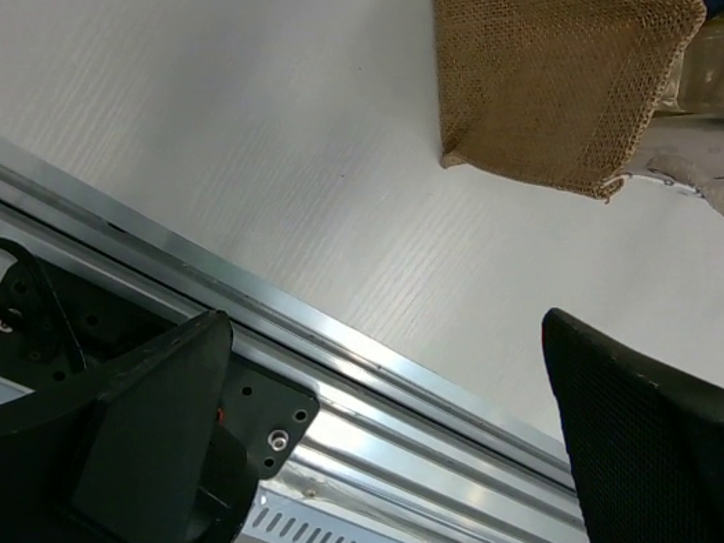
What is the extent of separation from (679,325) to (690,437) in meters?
0.389

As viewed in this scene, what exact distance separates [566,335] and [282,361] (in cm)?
24.8

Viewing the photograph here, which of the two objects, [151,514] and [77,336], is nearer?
[151,514]

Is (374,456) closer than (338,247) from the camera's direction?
No

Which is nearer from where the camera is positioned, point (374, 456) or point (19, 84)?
point (19, 84)

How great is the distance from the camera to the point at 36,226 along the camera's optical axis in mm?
301

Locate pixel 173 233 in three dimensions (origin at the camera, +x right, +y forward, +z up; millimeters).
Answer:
(-109, 314, 22)

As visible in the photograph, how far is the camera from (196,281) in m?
0.326

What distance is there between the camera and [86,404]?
3.35 inches

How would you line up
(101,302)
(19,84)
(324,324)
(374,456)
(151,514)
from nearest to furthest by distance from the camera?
(151,514)
(19,84)
(101,302)
(324,324)
(374,456)

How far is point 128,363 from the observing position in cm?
10.6

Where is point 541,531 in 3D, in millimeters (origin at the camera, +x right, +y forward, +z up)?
(149, 448, -216)

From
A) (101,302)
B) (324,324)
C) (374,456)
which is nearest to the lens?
(101,302)

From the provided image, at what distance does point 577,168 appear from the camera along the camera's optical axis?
20.0 cm

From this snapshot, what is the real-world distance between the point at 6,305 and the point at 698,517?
337 millimetres

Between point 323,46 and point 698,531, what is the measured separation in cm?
28.3

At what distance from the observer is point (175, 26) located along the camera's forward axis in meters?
0.280

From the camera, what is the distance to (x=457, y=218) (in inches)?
13.58

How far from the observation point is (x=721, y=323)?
41.6cm

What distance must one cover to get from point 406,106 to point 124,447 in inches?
10.41

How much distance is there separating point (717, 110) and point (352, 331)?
0.249 meters

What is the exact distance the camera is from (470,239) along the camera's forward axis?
352 millimetres

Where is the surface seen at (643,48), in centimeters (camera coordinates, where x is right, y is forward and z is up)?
(10.1, 18.6, 8.0)
